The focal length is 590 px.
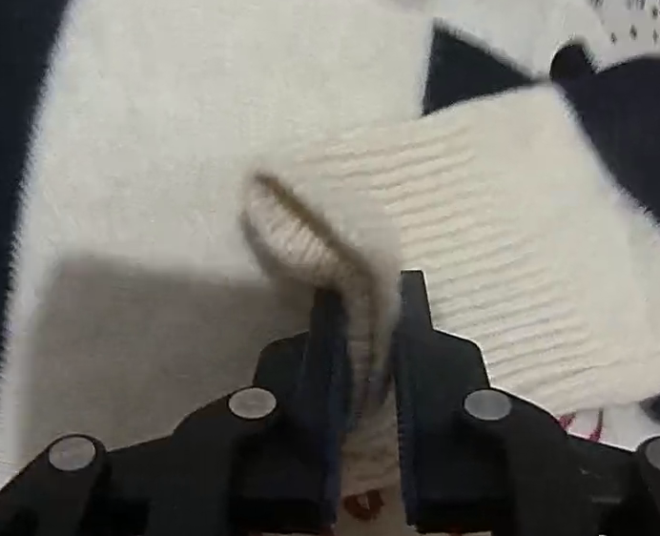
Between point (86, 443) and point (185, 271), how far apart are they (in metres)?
0.056

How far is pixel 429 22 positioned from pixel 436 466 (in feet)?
0.416

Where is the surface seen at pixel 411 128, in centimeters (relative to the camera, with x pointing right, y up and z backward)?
(2.1, 3.6, -14.6)

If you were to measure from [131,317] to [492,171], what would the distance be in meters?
0.098

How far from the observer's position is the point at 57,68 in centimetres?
12.3

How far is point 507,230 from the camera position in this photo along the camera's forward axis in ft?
0.478

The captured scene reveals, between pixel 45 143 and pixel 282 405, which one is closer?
pixel 282 405

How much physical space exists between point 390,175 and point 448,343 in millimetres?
54

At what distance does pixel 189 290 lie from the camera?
128 millimetres

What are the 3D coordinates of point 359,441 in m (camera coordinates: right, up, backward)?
(0.006, -0.037, -0.120)

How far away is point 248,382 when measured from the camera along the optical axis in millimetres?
128

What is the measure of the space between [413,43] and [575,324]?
0.288 ft

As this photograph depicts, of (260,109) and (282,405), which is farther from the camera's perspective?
(260,109)

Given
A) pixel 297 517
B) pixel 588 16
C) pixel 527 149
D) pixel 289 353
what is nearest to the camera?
pixel 297 517

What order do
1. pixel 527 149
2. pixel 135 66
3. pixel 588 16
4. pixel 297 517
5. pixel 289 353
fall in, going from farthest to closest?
1. pixel 588 16
2. pixel 527 149
3. pixel 135 66
4. pixel 289 353
5. pixel 297 517

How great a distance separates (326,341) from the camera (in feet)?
0.337

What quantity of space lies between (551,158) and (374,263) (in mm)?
70

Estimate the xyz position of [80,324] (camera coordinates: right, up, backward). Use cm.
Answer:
(-5.4, -1.4, -12.1)

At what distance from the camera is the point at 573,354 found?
13.7 cm

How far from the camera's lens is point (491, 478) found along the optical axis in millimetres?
75

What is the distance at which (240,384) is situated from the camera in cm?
12.8

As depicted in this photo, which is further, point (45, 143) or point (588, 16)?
point (588, 16)

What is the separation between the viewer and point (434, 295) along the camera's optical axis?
0.137m
